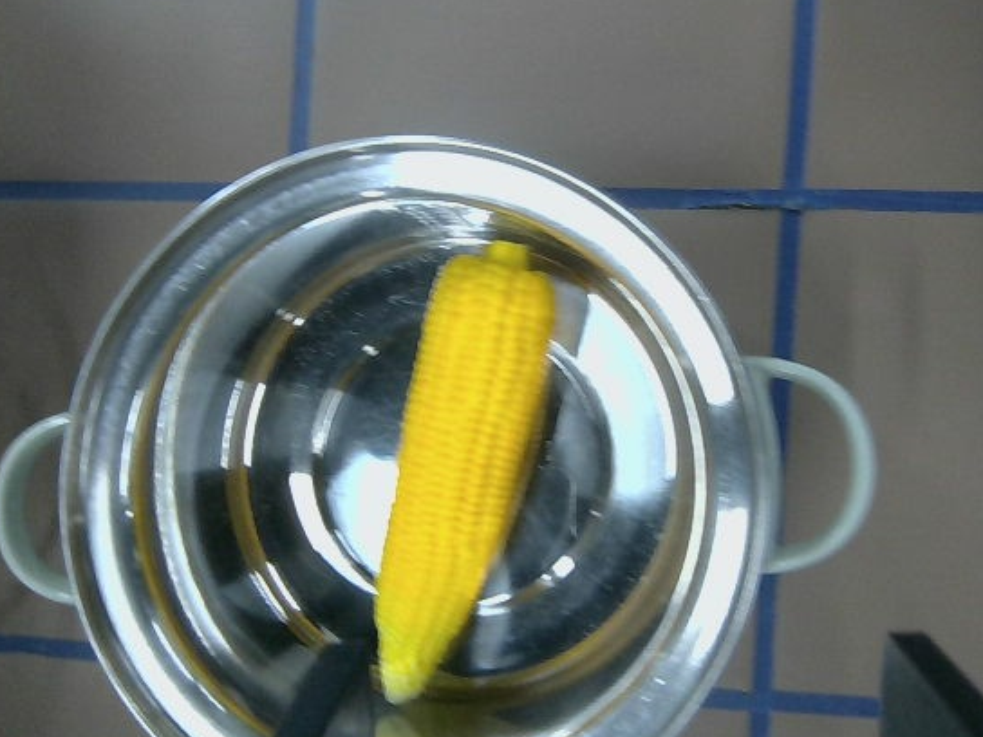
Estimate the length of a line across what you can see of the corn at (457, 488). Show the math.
Real span ≈ 18.2 cm
Edges: (413, 698), (510, 244)
Span in pixels = √((510 − 413)² + (698 − 244)²) = 464 px
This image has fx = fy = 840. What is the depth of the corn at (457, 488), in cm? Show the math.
Distance = focal length × real span / span in pixels = 840 × 18.2 / 464 = 32.9 cm
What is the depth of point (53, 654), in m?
0.431
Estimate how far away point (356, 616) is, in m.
0.360
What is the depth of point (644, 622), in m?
0.299
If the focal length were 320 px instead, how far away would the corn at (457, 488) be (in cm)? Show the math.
Distance = focal length × real span / span in pixels = 320 × 18.2 / 464 = 12.6 cm
